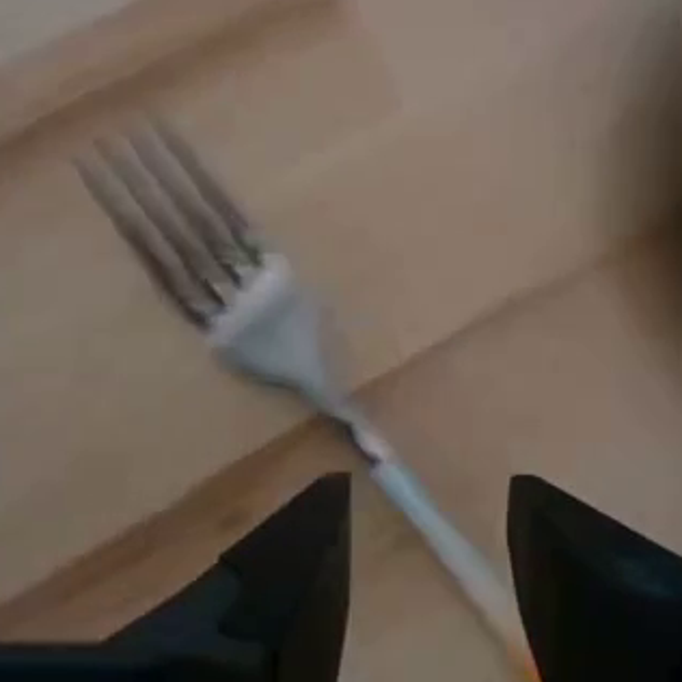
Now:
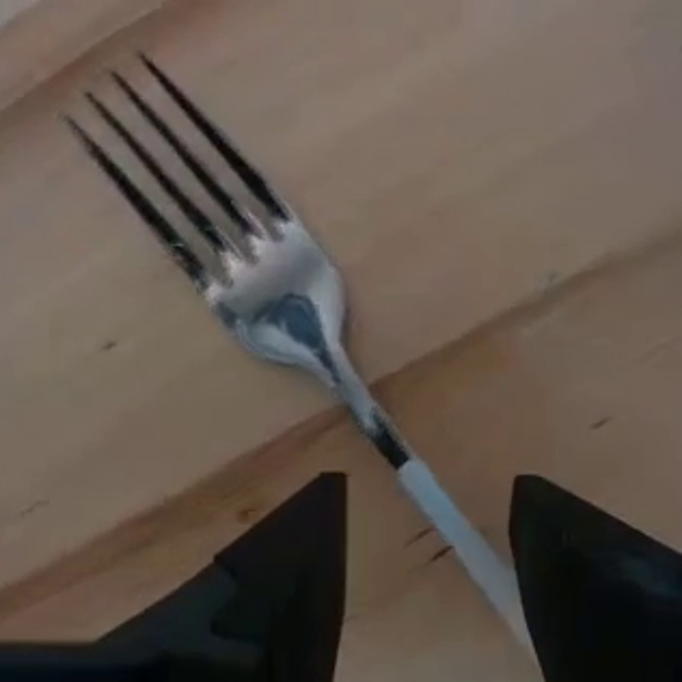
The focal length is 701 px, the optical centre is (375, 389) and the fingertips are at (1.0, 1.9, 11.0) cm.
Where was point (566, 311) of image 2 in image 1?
[484, 341]
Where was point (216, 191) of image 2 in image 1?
[204, 226]
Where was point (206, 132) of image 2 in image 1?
[193, 178]
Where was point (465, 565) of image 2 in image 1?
[440, 557]
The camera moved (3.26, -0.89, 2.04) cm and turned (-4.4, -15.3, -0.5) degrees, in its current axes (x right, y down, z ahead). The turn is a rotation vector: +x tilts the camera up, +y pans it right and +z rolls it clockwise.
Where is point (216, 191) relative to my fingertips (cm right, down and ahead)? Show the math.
In image 1: (204, 226)
Lens distortion: small
Corrected for the turn = (204, 226) rotated by (4.4, 15.3, 0.5) degrees = (395, 173)
Parallax in x = 395 - 216 = 179 px
Pixels from centre = 395 - 375 = 20 px
Depth = (focal length × move right - pixels from centre × move ahead) / parallax = (701 × 3.26 - 20 × 2.04) / 179 = (2285.26 - 40.8) / 179 = 2244.46 / 179 = 12.5 cm
Right of the camera = (x - centre x) × depth / focal length = (216 - 375) × 12.5 / 701 = -2.8 cm
Down from the camera = (y - centre y) × depth / focal length = (191 - 389) × 12.5 / 701 = -3.5 cm
From the fingertips = (right, down, depth) - fingertips = (-2.8, -3.5, 12.5) - (1.0, 1.9, 11.0) = (-3.8, -5.4, 1.5) cm
Between the fingers? no
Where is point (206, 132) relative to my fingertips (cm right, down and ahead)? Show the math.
In image 1: (193, 178)
Lens distortion: small
Corrected for the turn = (193, 178) rotated by (4.4, 15.3, 0.5) degrees = (384, 125)
Parallax in x = 384 - 206 = 178 px
Pixels from centre = 384 - 375 = 9 px
Depth = (focal length × move right - pixels from centre × move ahead) / parallax = (701 × 3.26 - 9 × 2.04) / 178 = (2285.26 - 18.36) / 178 = 2266.9 / 178 = 12.7 cm
Right of the camera = (x - centre x) × depth / focal length = (206 - 375) × 12.7 / 701 = -3.1 cm
Down from the camera = (y - centre y) × depth / focal length = (132 - 389) × 12.7 / 701 = -4.7 cm
From the fingertips = (right, down, depth) - fingertips = (-3.1, -4.7, 12.7) - (1.0, 1.9, 11.0) = (-4.1, -6.6, 1.7) cm
Between the fingers? no
